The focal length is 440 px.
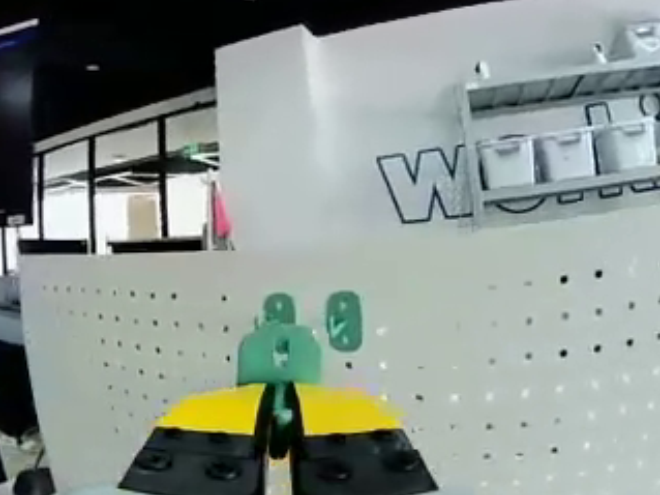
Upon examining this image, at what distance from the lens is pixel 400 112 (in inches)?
108.70

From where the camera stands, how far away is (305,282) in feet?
1.06

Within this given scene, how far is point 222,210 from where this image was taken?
2.81m

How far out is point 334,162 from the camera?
290.5cm

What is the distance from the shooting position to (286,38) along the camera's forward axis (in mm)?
2782

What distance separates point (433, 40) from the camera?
2656 mm

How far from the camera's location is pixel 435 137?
2688 mm

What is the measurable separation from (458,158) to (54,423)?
8.529 feet

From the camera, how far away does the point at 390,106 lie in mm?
2785

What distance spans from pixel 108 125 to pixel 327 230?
2983 millimetres

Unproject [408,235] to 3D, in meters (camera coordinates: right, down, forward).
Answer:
(0.500, -0.071, 2.766)

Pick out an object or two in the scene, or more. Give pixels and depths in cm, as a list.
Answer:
- small green plastic hook assembly (280, 353): 13.0 cm

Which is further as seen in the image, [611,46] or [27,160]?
[611,46]

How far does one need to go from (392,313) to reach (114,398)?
0.989 ft

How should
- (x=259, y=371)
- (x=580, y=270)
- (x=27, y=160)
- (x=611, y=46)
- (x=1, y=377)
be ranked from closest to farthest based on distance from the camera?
(x=259, y=371) → (x=580, y=270) → (x=27, y=160) → (x=1, y=377) → (x=611, y=46)

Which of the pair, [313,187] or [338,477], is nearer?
[338,477]

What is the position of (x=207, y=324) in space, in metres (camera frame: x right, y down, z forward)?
(-0.100, 0.066, 0.355)

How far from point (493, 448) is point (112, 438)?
37.6 cm
